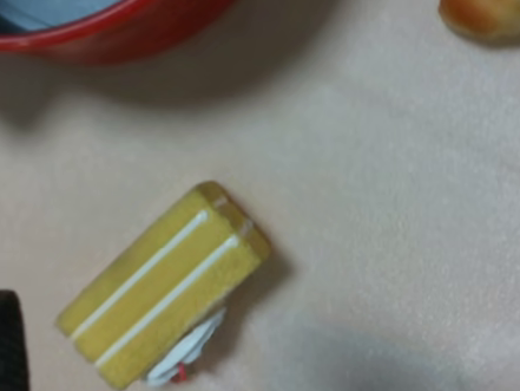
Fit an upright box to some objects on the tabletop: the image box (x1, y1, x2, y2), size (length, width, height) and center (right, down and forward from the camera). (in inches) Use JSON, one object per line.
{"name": "yellow toy cake slice", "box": [58, 183, 270, 390], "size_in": [2.5, 1.4, 1.1], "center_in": [-1.1, 1.1, 9.3]}

